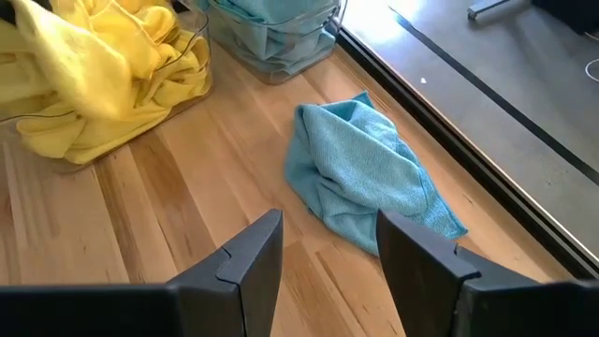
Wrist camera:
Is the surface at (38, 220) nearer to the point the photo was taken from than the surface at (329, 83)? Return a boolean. True
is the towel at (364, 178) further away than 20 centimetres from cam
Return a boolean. True
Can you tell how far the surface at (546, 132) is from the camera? Seen from the camera, the surface at (546, 132) lies at a depth of 159.9 centimetres.
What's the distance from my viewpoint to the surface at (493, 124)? The surface at (493, 124) has a depth from the camera of 160.7 centimetres.
